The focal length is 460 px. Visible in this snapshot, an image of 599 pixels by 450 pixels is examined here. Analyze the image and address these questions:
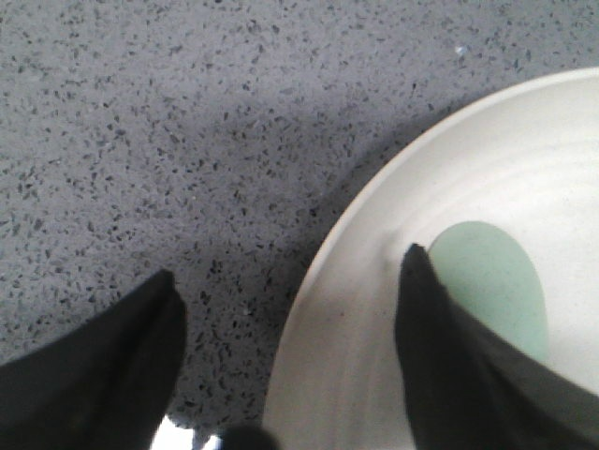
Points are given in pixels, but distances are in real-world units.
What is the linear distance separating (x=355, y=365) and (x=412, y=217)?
1.96 inches

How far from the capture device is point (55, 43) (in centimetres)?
17.0

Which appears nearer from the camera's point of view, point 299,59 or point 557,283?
point 557,283

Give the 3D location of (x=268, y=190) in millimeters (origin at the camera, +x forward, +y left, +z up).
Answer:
(160, 11, 5)

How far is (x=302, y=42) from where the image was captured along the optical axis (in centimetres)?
17.2

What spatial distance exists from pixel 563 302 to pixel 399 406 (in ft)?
0.206

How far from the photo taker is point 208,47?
0.561 feet

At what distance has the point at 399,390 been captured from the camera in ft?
0.483

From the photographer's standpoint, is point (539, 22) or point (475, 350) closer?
point (475, 350)

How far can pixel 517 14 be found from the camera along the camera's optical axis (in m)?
0.177

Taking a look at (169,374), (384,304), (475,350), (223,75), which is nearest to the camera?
(475,350)

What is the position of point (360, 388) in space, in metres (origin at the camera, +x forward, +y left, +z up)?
(0.147, -0.019, -0.059)

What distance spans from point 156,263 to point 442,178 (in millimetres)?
97

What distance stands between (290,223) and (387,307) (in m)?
0.043

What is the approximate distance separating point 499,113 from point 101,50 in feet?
0.457

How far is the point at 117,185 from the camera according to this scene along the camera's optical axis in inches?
6.27

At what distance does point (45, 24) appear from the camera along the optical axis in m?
0.171

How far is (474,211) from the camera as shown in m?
0.151

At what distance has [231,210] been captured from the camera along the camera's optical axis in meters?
0.158

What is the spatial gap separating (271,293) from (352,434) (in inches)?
1.97

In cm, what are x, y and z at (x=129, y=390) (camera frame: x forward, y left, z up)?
(8.7, 3.2, -3.5)

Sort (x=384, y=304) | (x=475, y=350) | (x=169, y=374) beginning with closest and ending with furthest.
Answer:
(x=475, y=350)
(x=169, y=374)
(x=384, y=304)
